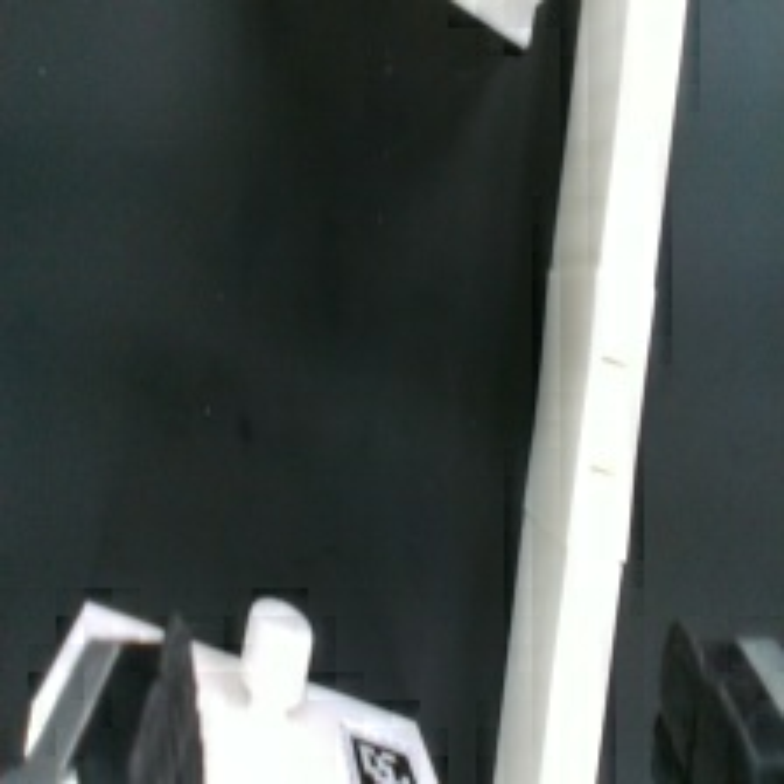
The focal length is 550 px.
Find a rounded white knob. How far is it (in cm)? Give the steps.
Location: (278, 642)
Endpoints: (243, 654), (309, 654)
Apparent size = 309 - 243 = 66 px
Real size: about 1.9 cm
Depth = focal length * real size / apparent size = 550 * 1.9 / 66 = 15.8 cm
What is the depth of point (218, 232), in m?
0.174
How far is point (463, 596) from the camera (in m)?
0.201
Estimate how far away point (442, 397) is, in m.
0.195
